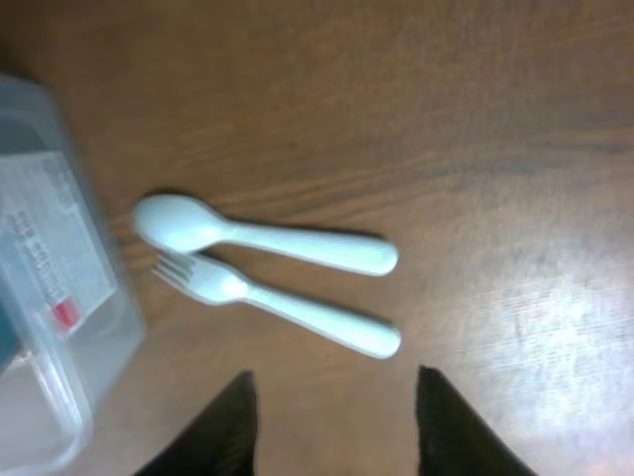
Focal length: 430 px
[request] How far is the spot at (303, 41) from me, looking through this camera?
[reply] 23.2cm
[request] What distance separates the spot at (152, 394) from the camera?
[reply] 29.3cm
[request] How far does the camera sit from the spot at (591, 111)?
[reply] 23.7cm
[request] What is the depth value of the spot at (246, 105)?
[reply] 24.2cm
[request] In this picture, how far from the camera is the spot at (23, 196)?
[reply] 18.8cm
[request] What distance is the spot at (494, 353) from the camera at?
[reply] 28.0cm
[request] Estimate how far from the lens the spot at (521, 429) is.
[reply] 29.5cm
